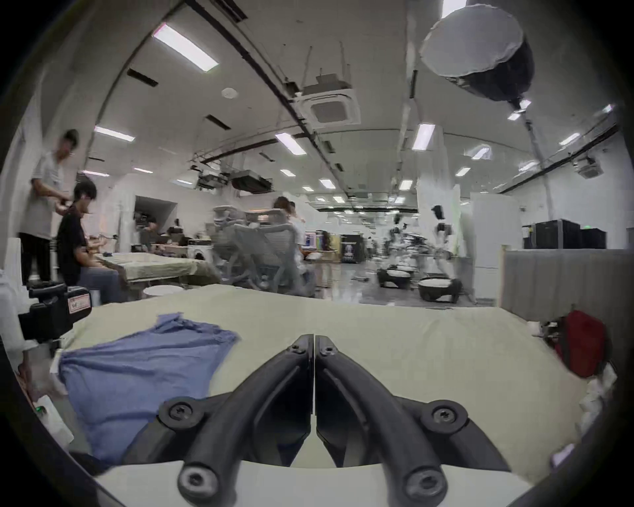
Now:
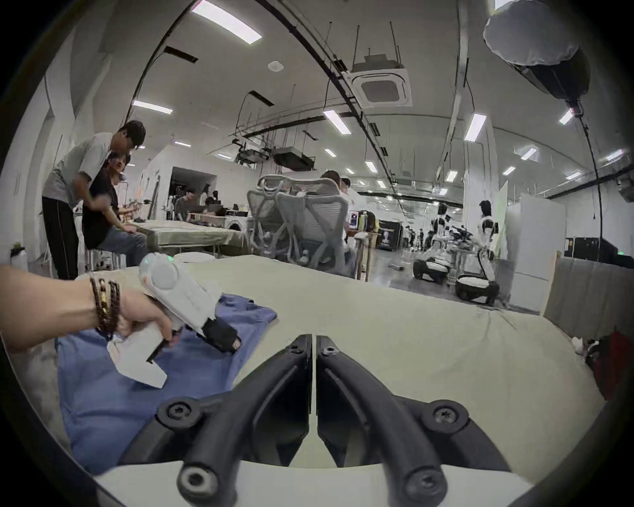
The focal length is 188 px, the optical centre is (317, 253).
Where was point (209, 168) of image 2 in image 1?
[169, 195]
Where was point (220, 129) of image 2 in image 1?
[178, 154]
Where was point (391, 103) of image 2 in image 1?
[340, 122]
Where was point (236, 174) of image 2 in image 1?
[196, 200]
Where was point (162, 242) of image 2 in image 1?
[131, 276]
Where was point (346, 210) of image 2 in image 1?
[297, 235]
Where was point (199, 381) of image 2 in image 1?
[183, 388]
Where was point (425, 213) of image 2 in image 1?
[385, 222]
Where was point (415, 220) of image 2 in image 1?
[376, 230]
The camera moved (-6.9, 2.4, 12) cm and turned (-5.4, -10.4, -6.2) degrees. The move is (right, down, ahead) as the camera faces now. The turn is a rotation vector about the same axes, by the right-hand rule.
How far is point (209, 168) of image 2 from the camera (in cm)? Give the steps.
Same point in image 1: (169, 195)
Lens distortion: too large to triangulate
Depth by eye ≈ 578.4 cm
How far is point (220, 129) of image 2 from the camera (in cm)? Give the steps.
Same point in image 1: (178, 154)
Lens distortion: too large to triangulate
Depth by eye ≈ 609.9 cm
